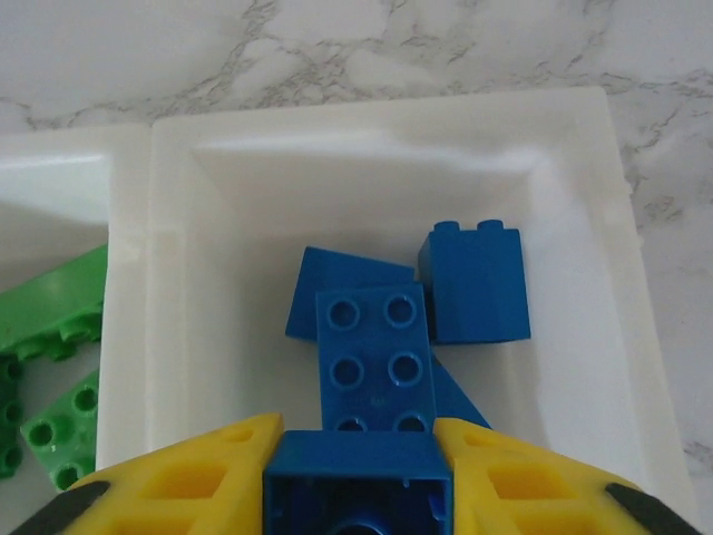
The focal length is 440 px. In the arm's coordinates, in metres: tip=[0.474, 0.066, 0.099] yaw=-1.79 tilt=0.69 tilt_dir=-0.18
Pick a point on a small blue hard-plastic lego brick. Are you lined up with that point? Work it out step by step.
Small blue hard-plastic lego brick: pixel (330, 482)
Going straight down, the gripper lands at: (359, 440)
Offset right in the picture ≈ -0.005 m
Offset up in the picture ≈ -0.004 m
Picture right, in the arm's axes = (cos(yaw), sin(yaw)) = (cos(-1.79), sin(-1.79)) = (-0.217, -0.976)
Picture up, in the arm's axes = (-sin(yaw), cos(yaw)) = (0.976, -0.217)
Move = offset right × picture right + offset up × picture up = -0.005 × (-0.217, -0.976) + (-0.004) × (0.976, -0.217) = (-0.003, 0.006) m
Target = tip + move = (0.474, 0.066) + (-0.003, 0.006) = (0.471, 0.072) m
Length of the move = √((-0.003)² + 0.006²) = 0.007 m
Lined up (within 0.02 m)? 0.007 < 0.02, so yes
